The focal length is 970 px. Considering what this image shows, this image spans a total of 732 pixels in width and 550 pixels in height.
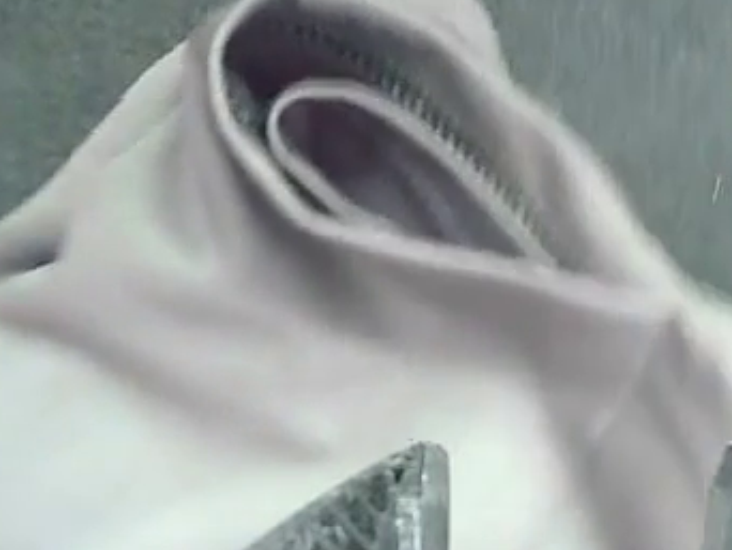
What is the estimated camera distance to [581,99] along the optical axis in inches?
8.21

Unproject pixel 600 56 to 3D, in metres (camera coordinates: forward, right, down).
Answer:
(0.208, 0.051, -0.047)

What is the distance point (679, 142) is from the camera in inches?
8.09

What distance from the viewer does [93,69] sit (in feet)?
0.739

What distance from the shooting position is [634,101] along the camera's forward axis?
0.679 feet

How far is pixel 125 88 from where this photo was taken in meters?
0.222

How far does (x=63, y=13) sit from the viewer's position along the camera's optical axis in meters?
0.227

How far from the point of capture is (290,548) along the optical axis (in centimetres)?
9.7

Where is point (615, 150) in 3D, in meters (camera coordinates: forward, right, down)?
(0.207, 0.054, -0.027)

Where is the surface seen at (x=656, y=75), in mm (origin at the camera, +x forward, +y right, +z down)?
(207, 62, -43)

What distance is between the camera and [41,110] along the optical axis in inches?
8.94

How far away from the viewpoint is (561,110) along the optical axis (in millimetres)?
209
